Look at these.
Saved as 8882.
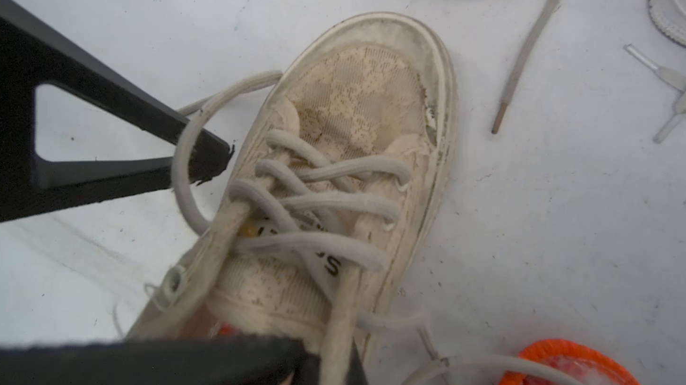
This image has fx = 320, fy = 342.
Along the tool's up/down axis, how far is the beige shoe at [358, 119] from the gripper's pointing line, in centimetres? Up by 4.5 centimetres.
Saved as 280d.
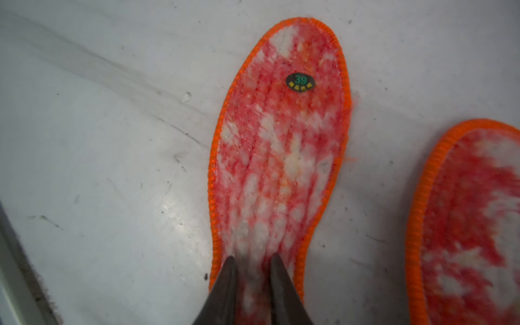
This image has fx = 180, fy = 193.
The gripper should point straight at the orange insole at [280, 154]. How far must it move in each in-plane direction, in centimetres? Right by 1.5 centimetres, then up by 4.6 centimetres.
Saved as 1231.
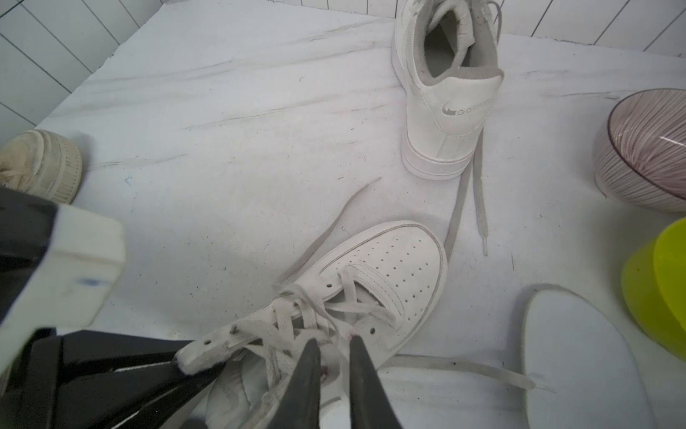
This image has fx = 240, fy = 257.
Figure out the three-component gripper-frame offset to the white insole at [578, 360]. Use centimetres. Right by 20.2 centimetres, then down by 10.2 centimetres, then forward by 6.6 centimetres.
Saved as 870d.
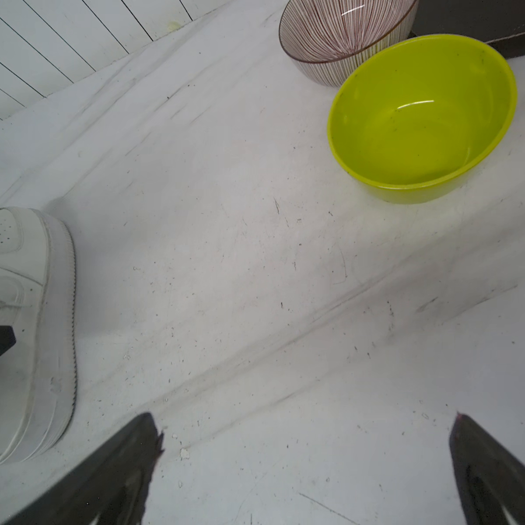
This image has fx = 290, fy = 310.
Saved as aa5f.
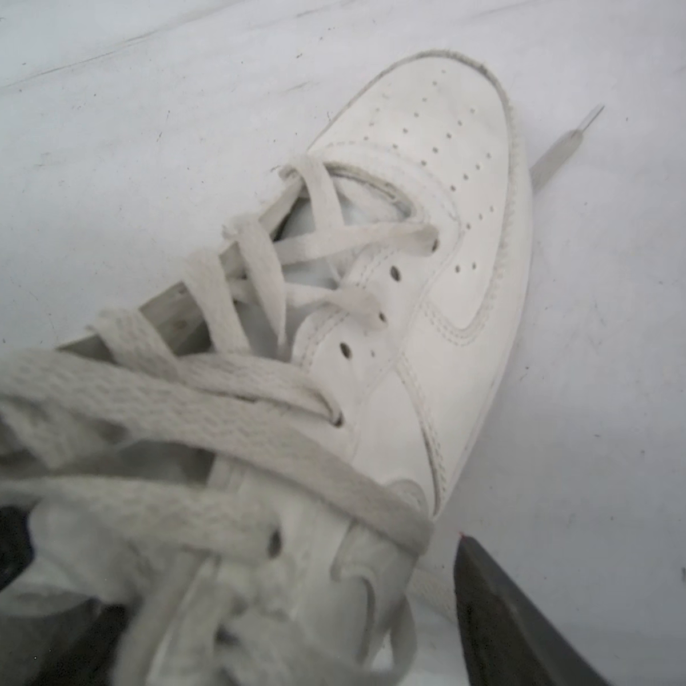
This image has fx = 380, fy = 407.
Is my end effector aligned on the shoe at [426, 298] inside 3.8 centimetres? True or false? False.
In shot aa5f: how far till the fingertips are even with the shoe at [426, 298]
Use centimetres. 4.6 centimetres.
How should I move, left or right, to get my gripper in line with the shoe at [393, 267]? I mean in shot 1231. Right.
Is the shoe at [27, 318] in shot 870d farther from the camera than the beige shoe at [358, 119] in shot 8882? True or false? True.
